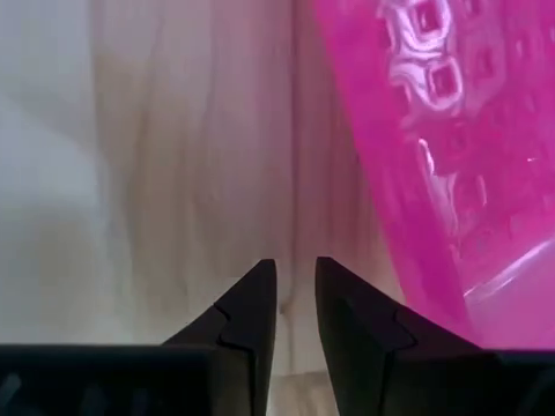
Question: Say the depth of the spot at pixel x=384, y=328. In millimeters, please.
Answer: 66 millimeters

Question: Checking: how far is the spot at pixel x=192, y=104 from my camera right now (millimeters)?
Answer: 101 millimeters

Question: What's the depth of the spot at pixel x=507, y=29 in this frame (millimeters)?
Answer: 124 millimeters

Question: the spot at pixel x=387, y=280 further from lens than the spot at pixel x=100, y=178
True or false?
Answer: True

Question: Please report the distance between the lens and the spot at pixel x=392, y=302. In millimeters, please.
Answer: 77 millimeters

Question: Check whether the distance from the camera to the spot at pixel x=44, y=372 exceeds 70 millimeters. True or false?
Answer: False

